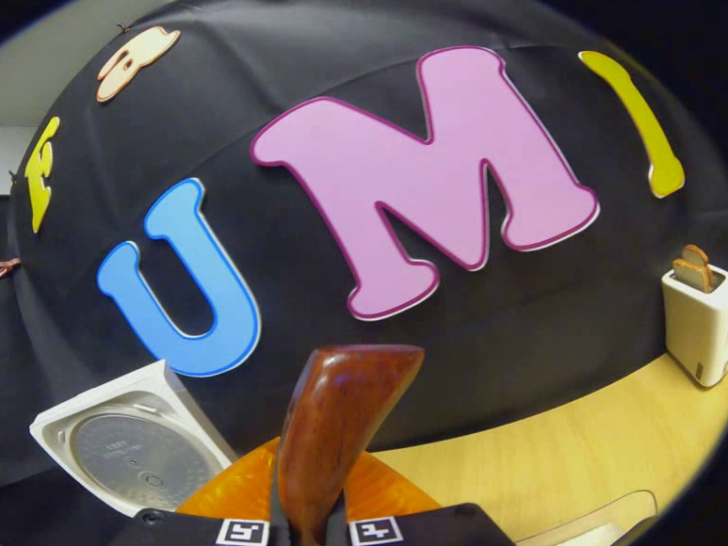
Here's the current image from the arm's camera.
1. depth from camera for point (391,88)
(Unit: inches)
11.8 in
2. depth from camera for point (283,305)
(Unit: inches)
15.4 in
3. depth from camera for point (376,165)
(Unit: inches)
12.9 in
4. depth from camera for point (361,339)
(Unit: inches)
15.9 in
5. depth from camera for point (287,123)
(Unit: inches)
12.7 in
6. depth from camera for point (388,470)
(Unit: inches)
3.7 in
